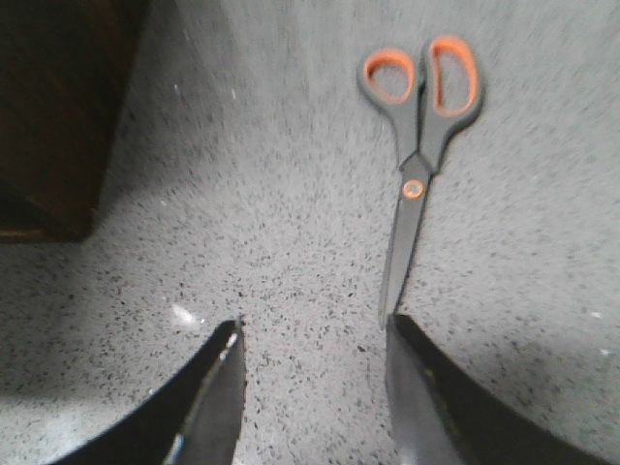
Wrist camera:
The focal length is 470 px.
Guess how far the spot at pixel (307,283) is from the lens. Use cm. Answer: Approximately 26.0 cm
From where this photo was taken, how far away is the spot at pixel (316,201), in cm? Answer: Approximately 28.1 cm
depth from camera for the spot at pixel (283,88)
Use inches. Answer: Approximately 12.7 in
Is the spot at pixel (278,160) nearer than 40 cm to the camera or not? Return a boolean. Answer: True
